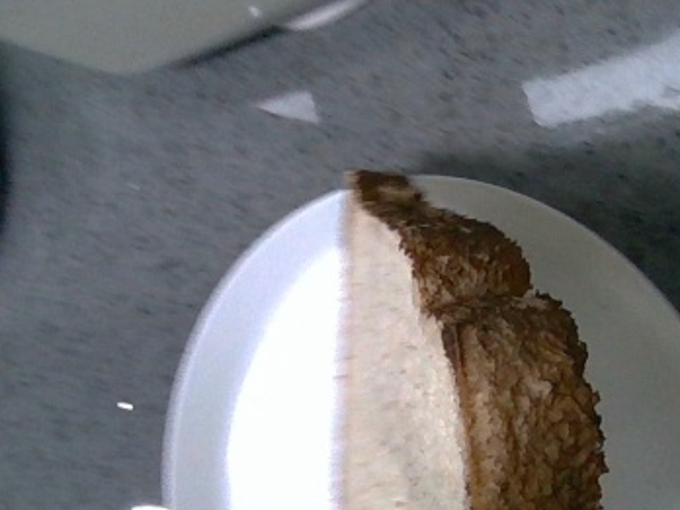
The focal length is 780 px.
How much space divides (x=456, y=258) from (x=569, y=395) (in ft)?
0.089

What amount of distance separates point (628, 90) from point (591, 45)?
0.016 meters

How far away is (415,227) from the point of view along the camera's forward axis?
11.2 cm

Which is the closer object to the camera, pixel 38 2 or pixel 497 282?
pixel 497 282

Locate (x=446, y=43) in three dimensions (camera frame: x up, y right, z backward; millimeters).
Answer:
(58, 30, -222)

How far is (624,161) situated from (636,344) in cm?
4.5

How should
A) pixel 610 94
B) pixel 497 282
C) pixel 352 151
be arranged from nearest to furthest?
pixel 497 282, pixel 610 94, pixel 352 151

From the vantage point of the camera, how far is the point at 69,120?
34.0cm

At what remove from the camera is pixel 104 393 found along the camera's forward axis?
31.8 cm

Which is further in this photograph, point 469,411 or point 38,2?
point 38,2

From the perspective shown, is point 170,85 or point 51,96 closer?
point 170,85

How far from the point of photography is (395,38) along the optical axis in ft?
0.768

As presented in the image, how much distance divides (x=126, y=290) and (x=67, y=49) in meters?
0.095

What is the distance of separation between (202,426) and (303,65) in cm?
12.1

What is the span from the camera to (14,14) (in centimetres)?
22.6

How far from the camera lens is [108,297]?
319 mm

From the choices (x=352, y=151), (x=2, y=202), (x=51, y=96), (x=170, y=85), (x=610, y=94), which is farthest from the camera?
(x=2, y=202)

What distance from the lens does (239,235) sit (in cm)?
27.3

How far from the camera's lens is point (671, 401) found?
0.567 feet

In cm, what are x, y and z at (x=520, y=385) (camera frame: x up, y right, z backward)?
(-1.4, 1.9, -7.9)

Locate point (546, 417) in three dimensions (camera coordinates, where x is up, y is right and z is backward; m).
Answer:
(-0.017, 0.022, -0.078)

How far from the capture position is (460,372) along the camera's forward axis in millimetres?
80

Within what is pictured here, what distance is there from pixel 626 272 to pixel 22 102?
283 mm
